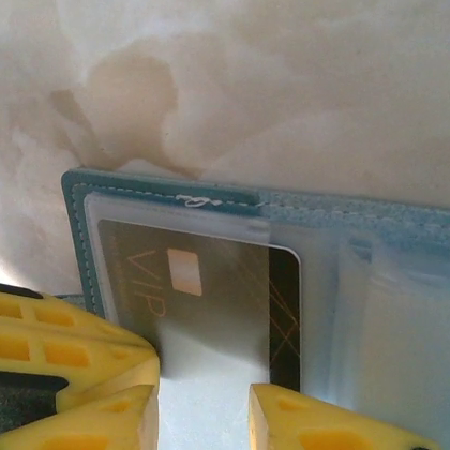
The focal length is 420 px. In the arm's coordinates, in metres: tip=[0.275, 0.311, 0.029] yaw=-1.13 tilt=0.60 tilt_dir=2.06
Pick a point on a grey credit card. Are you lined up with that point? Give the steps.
Grey credit card: at (214, 301)
Going straight down, the gripper lands at: (232, 370)
Error right in the image ≈ -0.006 m
Error up in the image ≈ 0.017 m
Image right, in the arm's axes = (cos(yaw), sin(yaw)) = (cos(-1.13), sin(-1.13)) = (0.427, -0.904)
Image up, in the arm's axes = (-sin(yaw), cos(yaw)) = (0.904, 0.427)
Move = error right × image right + error up × image up = -0.006 × (0.427, -0.904) + 0.017 × (0.904, 0.427) = (0.013, 0.013) m
Target = tip + move = (0.275, 0.311) + (0.013, 0.013) = (0.288, 0.324) m
Distance to move = √(0.013² + 0.013²) = 0.018 m
Lined up (within 0.02 m)? 0.018 < 0.02, so yes
